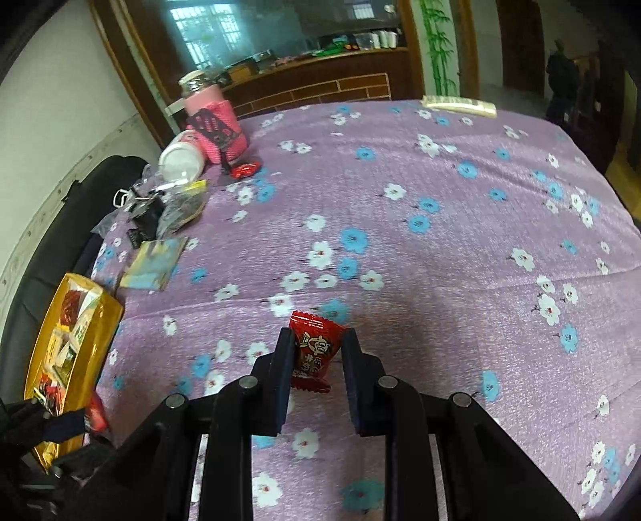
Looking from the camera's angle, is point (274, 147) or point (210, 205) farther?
point (274, 147)

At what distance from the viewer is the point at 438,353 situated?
140 mm

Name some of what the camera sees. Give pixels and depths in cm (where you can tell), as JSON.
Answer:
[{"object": "tabletop", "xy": [461, 257], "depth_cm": 17.6}, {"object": "smaller red candy", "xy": [315, 349], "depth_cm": 12.1}, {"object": "yellow snack bag", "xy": [66, 353]}]

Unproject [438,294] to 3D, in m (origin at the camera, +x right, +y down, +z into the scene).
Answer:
(0.086, 0.017, 0.162)

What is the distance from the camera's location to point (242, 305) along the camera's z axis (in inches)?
7.65

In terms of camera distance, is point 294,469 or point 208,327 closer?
point 294,469

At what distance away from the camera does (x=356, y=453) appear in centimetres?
11.7

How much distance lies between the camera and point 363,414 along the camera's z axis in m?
0.067

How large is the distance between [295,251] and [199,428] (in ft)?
0.572

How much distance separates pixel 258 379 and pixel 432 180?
0.829 ft

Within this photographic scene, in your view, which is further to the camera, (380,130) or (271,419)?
(380,130)

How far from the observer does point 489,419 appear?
2.06 inches

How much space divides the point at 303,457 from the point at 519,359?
0.155 meters

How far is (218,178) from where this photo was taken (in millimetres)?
350

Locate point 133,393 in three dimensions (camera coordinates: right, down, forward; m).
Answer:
(-0.184, 0.122, 0.173)

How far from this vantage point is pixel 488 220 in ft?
0.616

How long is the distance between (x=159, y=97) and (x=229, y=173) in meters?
1.389

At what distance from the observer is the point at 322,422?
13.3 cm
